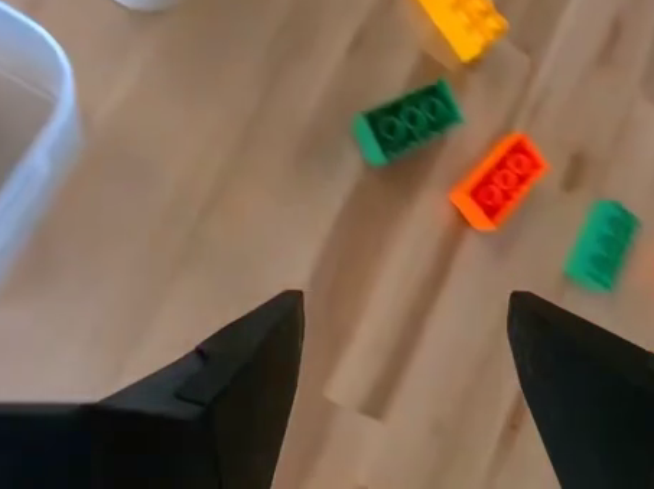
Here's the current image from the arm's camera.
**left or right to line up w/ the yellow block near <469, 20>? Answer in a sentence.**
The yellow block near <469, 20> is positioned to the gripper's right.

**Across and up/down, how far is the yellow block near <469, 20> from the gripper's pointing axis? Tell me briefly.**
Move 54 mm to the right and 83 mm up.

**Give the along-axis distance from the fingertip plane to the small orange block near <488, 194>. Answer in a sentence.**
Only counting the approach direction, the small orange block near <488, 194> is forward of the fingertip plane by 205 mm.

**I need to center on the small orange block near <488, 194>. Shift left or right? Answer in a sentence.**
In this image, the small orange block near <488, 194> sits on the gripper's right.

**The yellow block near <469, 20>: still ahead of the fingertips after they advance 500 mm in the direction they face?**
no

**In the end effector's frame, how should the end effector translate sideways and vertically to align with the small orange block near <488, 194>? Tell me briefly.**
Shift 67 mm to the right and 26 mm down.

